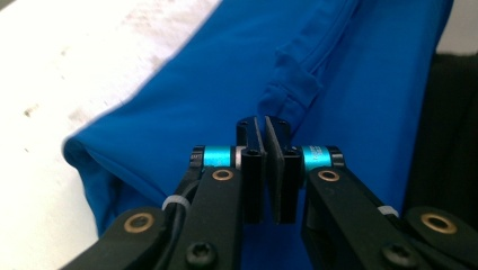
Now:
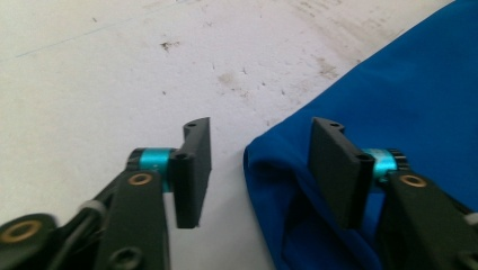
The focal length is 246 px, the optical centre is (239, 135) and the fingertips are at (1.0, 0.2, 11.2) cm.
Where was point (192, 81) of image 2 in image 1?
[48, 130]
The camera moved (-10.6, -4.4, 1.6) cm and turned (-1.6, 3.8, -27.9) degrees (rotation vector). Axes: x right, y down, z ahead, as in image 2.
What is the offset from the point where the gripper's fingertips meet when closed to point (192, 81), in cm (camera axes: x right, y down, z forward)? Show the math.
In image 1: (48, 130)
Lens distortion: small
Without the rotation = (48, 130) rotated by (1.6, -3.8, 27.9) degrees = (48, 25)
Parallax in x = 48 - 192 = -144 px
Pixels from centre = 48 - 239 = -191 px
Depth = (focal length * move right - pixels from centre * move ahead) / parallax = (246 * (-10.6) - (-191) * 1.6) / (-144) = (-2607.6 - (-305.6)) / (-144) = -2302 / (-144) = 16.0 cm
Right of the camera = (x - centre x) * depth / focal length = (192 - 239) * 16.0 / 246 = -3.1 cm
Down from the camera = (y - centre y) * depth / focal length = (81 - 135) * 16.0 / 246 = -3.5 cm
Offset = (right, down, depth) - fingertips = (-3.1, -3.5, 16.0) - (1.0, 0.2, 11.2) = (-4.1, -3.7, 4.8) cm
Between the fingers? no
